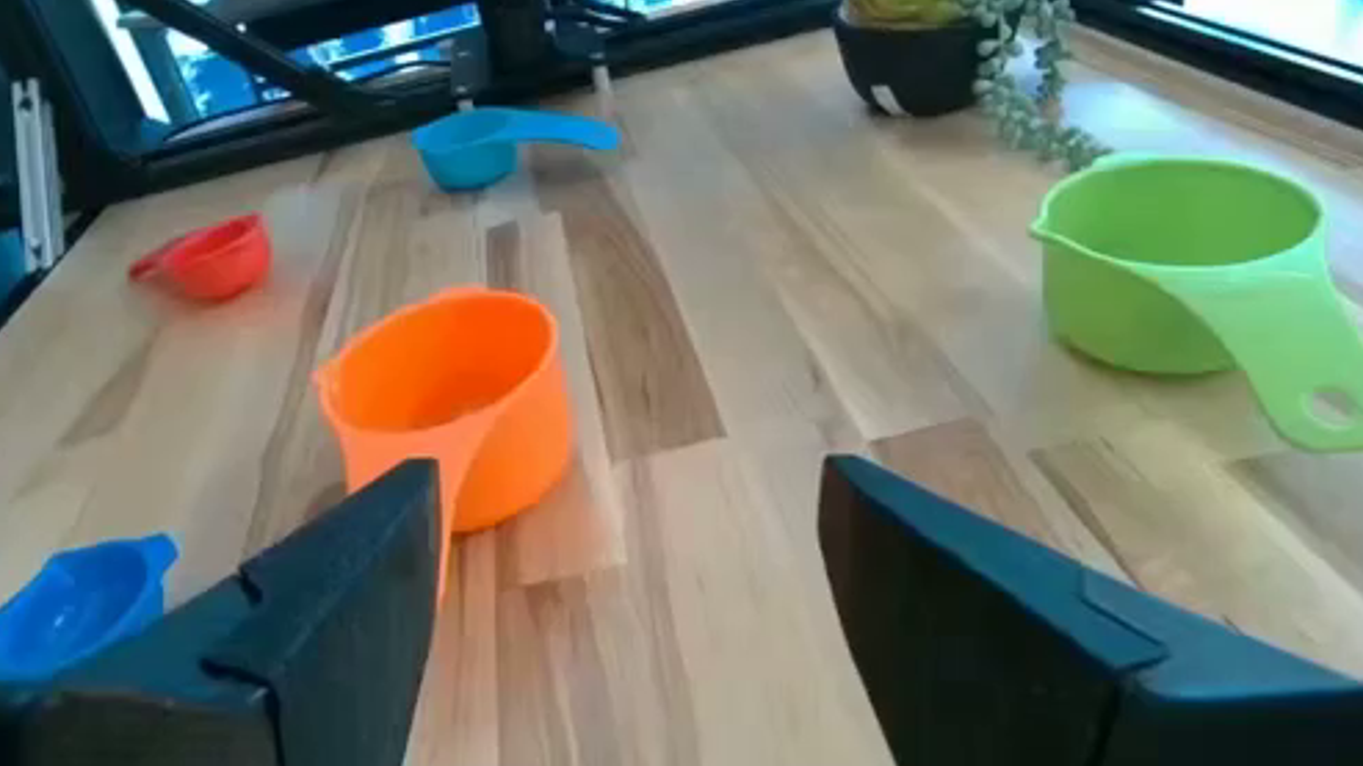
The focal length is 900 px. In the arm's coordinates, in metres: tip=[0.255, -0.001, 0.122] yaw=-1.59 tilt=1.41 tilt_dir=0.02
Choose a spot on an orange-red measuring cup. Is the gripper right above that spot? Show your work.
Orange-red measuring cup: pixel (443, 380)
Where the gripper would land: below the picture
Error right in the picture ≈ -0.077 m
Error up in the picture ≈ 0.201 m
Picture right, in the arm's axes = (cos(yaw), sin(yaw)) = (cos(-1.59), sin(-1.59)) = (-0.019, -1.000)
Picture up, in the arm's axes = (-sin(yaw), cos(yaw)) = (1.000, -0.019)
Move = error right * picture right + error up * picture up = -0.077 * (-0.019, -1.000) + 0.201 * (1.000, -0.019) = (0.202, 0.073) m
New position = tip + move = (0.255, -0.001) + (0.202, 0.073) = (0.457, 0.072) m
Length of the move = sqrt(0.202^2 + 0.073^2) = 0.215 m
Lined up (within 0.02 m)? 0.215 >= 0.02, so no
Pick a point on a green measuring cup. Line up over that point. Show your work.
Green measuring cup: pixel (1187, 280)
Where the gripper would land: below the picture
Error right in the picture ≈ 0.163 m
Error up in the picture ≈ 0.153 m
Picture right, in the arm's axes = (cos(yaw), sin(yaw)) = (cos(-1.59), sin(-1.59)) = (-0.019, -1.000)
Picture up, in the arm's axes = (-sin(yaw), cos(yaw)) = (1.000, -0.019)
Move = error right * picture right + error up * picture up = 0.163 * (-0.019, -1.000) + 0.153 * (1.000, -0.019) = (0.150, -0.166) m
New position = tip + move = (0.255, -0.001) + (0.150, -0.166) = (0.405, -0.167) m
Length of the move = sqrt(0.150^2 + (-0.166)^2) = 0.224 m
Already lined up (within 0.02 m)? 0.224 >= 0.02, so no
